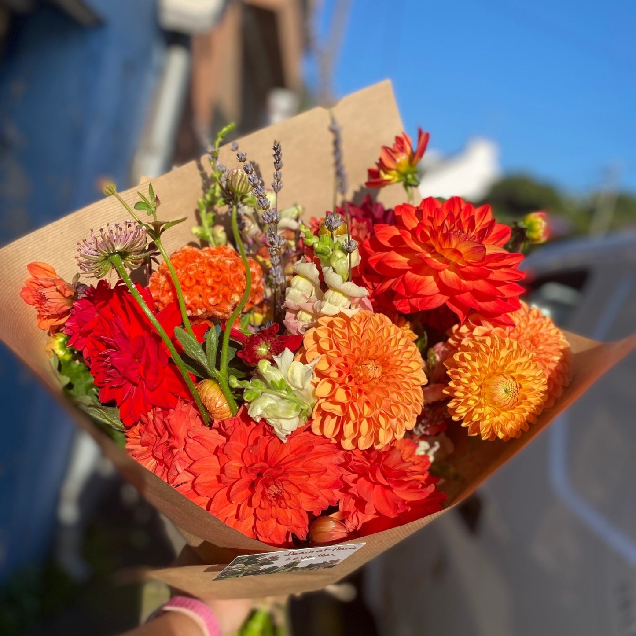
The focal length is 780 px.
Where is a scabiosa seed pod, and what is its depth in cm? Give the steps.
Position in the image: (112, 246)
Opposite edges: (78, 262), (147, 234)
Span in the image = sqrt((147 - 78)^2 + (262 - 234)^2) = 74 px
Physical span: about 4.2 cm
Distance = focal length * physical span / span in the image = 780 * 4.2 / 74 = 44.3 cm
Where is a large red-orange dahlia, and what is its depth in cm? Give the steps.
Position in the image: (267, 482)
Opposite edges: (179, 488), (340, 477)
Span in the image = sqrt((340 - 179)^2 + (488 - 477)^2) = 161 px
Physical span: about 9.2 cm
Distance = focal length * physical span / span in the image = 780 * 9.2 / 161 = 44.6 cm
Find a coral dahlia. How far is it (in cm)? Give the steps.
Position in the image: (442, 260)
Opposite edges: (360, 248), (523, 274)
Span in the image = sqrt((523 - 360)^2 + (274 - 248)^2) = 165 px
Physical span: about 9.7 cm
Distance = focal length * physical span / span in the image = 780 * 9.7 / 165 = 45.9 cm
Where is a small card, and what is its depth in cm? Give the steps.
Position in the image: (288, 561)
Opposite edges: (217, 575), (363, 544)
Span in the image = sqrt((363 - 217)^2 + (575 - 544)^2) = 149 px
Physical span: about 8.6 cm
Distance = focal length * physical span / span in the image = 780 * 8.6 / 149 = 45.0 cm
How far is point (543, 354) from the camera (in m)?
0.49
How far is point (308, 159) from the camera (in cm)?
58.6
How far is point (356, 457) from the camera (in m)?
0.46
